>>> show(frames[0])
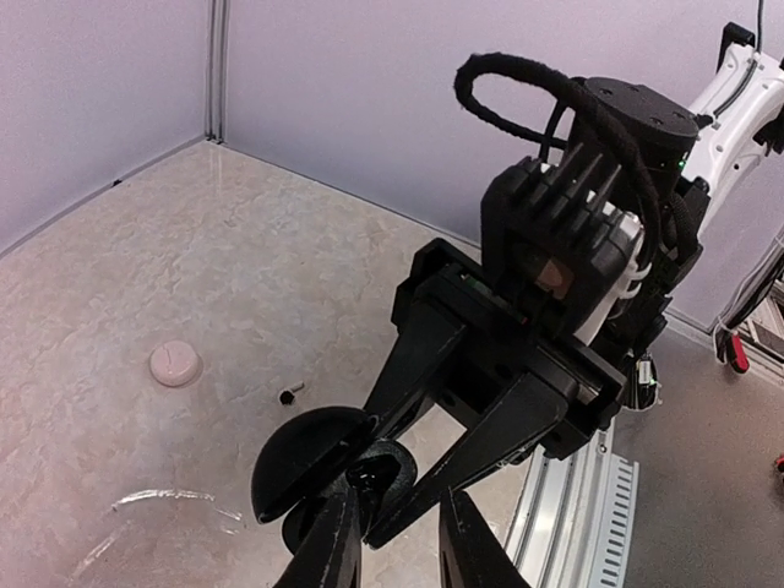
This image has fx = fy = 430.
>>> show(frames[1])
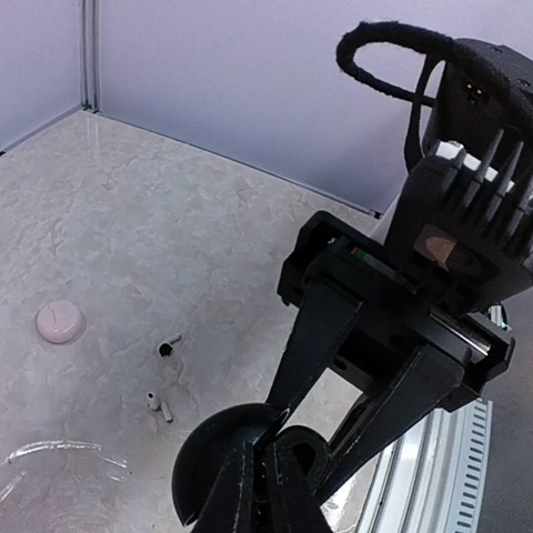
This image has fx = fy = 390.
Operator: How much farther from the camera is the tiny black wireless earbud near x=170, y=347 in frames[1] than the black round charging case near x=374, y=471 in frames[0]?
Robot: 0.262 m
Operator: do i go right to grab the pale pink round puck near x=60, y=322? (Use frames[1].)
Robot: no
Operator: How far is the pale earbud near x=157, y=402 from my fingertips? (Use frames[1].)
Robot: approx. 0.275 m
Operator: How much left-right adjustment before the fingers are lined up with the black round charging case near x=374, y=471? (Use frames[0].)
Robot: 0.007 m to the left
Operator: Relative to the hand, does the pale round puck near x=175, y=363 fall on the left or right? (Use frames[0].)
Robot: left
